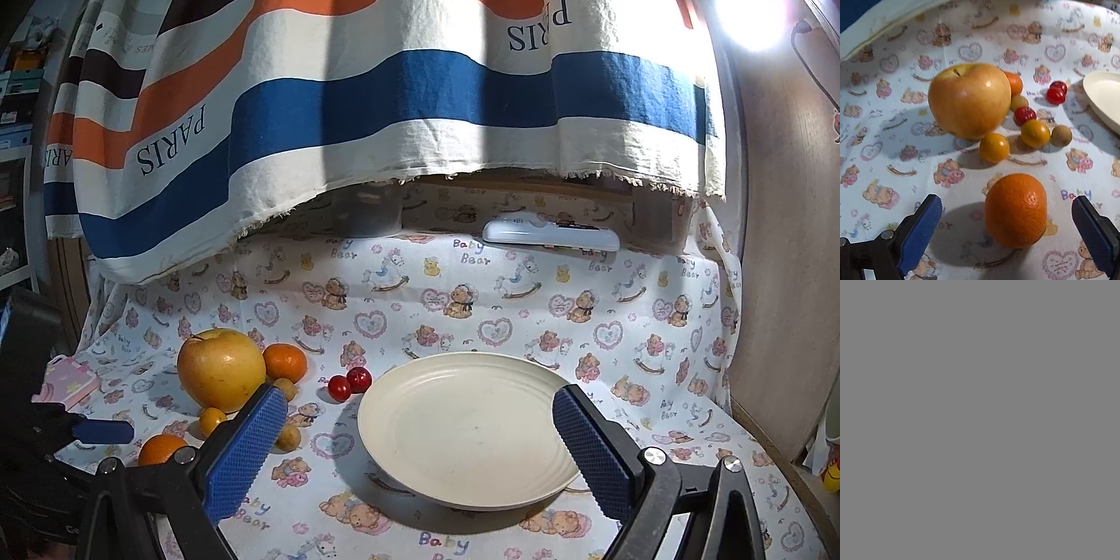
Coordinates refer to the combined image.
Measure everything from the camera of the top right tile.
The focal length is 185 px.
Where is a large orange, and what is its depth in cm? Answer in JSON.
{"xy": [1015, 210], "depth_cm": 9.7}
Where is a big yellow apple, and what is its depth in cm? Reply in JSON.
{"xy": [970, 99], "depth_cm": 14.6}
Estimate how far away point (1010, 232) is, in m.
0.097
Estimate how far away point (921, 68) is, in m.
0.243
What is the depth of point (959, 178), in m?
0.165
